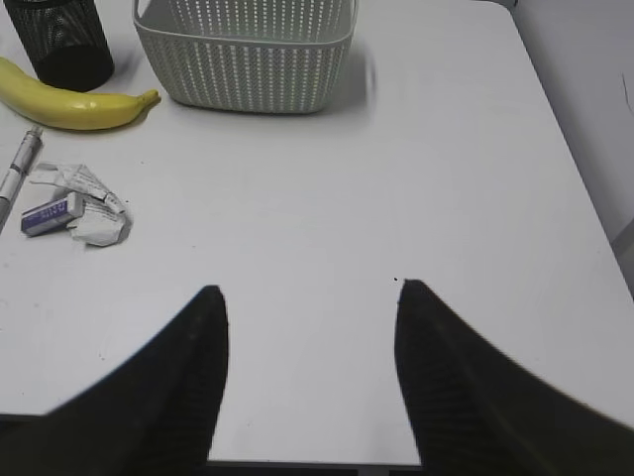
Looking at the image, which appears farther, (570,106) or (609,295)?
(570,106)

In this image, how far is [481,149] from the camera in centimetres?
47.9

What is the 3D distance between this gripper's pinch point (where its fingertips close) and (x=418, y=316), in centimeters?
3.0

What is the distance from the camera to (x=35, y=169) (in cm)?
42.8

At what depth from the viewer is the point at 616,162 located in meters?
0.461

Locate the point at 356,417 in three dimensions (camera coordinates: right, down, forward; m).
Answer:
(0.024, 0.128, 0.317)

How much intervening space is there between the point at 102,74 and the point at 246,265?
281mm

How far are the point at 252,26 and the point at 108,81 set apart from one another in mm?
169

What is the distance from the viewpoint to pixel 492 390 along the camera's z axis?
7.5cm

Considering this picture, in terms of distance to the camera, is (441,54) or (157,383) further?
(441,54)

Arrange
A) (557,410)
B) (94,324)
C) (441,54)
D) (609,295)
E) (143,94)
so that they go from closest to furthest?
(557,410), (94,324), (609,295), (143,94), (441,54)

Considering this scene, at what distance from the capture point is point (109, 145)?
1.504 ft

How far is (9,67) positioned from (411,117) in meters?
0.397

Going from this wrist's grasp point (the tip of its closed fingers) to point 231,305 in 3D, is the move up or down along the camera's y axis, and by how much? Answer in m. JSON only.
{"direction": "down", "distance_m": 0.038}

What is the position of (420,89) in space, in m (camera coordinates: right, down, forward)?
(0.111, -0.143, 0.534)

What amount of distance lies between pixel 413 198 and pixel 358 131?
0.099m

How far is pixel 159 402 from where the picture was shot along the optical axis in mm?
72

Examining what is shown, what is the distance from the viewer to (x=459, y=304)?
37.1 cm

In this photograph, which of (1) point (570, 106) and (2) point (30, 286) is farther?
(1) point (570, 106)

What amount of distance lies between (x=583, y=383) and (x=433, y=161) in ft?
0.734

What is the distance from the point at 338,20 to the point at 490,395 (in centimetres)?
51.2

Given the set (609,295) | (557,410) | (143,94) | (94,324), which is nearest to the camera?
(557,410)

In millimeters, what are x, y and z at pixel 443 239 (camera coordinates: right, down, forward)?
(104, 16, 407)

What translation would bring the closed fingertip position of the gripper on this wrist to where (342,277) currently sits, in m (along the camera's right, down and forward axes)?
(0.019, 0.019, 0.259)

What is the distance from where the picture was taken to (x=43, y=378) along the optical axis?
1.062ft

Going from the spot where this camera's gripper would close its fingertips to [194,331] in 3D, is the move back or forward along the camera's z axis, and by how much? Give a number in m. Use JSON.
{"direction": "back", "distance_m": 0.028}

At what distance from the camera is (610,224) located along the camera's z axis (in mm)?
440
